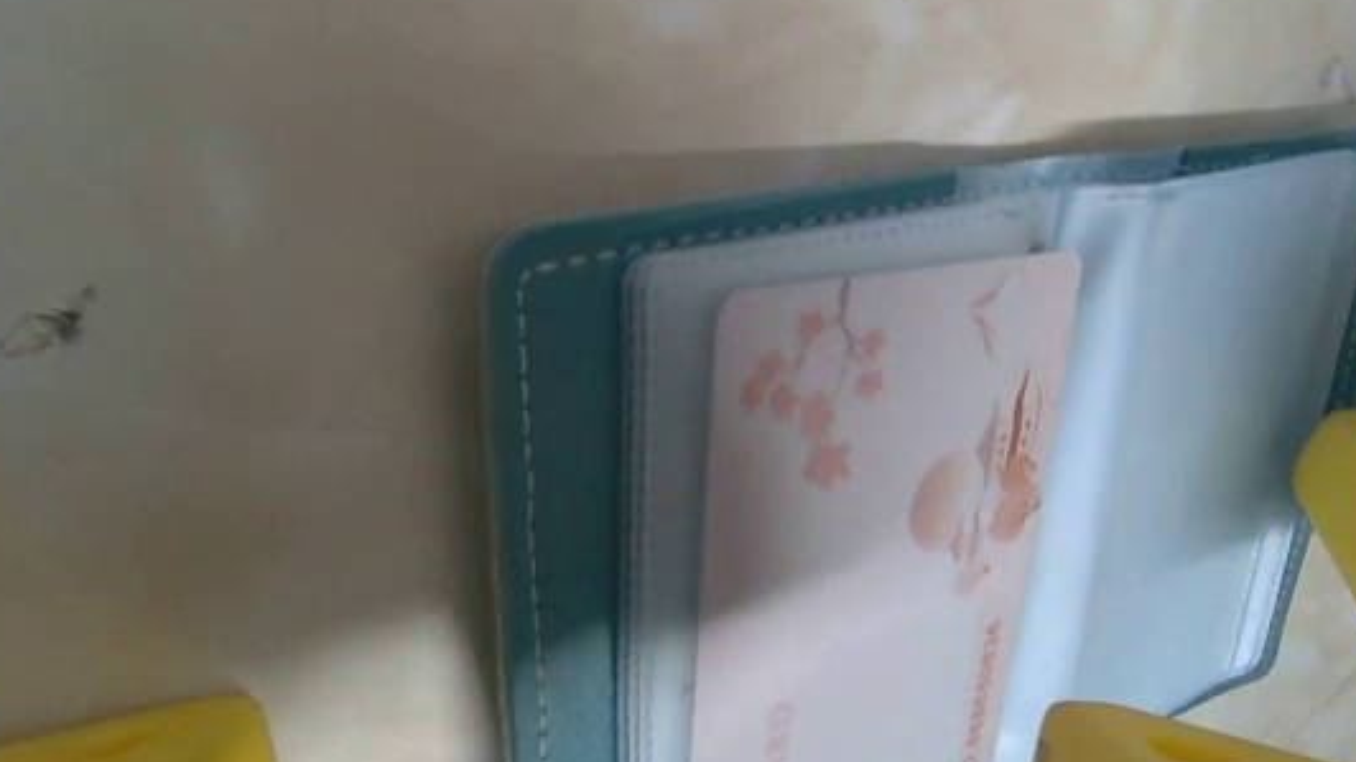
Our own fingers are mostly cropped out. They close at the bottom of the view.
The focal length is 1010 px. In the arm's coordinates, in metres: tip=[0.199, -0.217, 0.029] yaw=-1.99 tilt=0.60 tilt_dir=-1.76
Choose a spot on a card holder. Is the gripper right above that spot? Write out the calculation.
Card holder: pixel (569, 600)
Where the gripper would land: (591, 686)
Offset right in the image ≈ -0.001 m
Offset up in the image ≈ 0.010 m
Image right, in the arm's axes = (cos(yaw), sin(yaw)) = (cos(-1.99), sin(-1.99)) = (-0.407, -0.913)
Image up, in the arm's axes = (-sin(yaw), cos(yaw)) = (0.913, -0.407)
Move = offset right × image right + offset up × image up = -0.001 × (-0.407, -0.913) + 0.010 × (0.913, -0.407) = (0.010, -0.003) m
Goal = tip + move = (0.199, -0.217) + (0.010, -0.003) = (0.209, -0.220) m
Length of the move = √(0.010² + (-0.003)²) = 0.010 m
Lined up (within 0.02 m)? 0.010 < 0.02, so yes
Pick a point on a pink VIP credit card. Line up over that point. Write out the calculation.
Pink VIP credit card: pixel (888, 574)
Where the gripper would land: (591, 686)
Offset right in the image ≈ 0.038 m
Offset up in the image ≈ 0.003 m
Image right, in the arm's axes = (cos(yaw), sin(yaw)) = (cos(-1.99), sin(-1.99)) = (-0.407, -0.913)
Image up, in the arm's axes = (-sin(yaw), cos(yaw)) = (0.913, -0.407)
Move = offset right × image right + offset up × image up = 0.038 × (-0.407, -0.913) + 0.003 × (0.913, -0.407) = (-0.013, -0.036) m
Goal = tip + move = (0.199, -0.217) + (-0.013, -0.036) = (0.186, -0.253) m
Length of the move = √((-0.013)² + (-0.036)²) = 0.038 m
Lined up to begin with (within 0.02 m)? 0.038 ≥ 0.02, so no
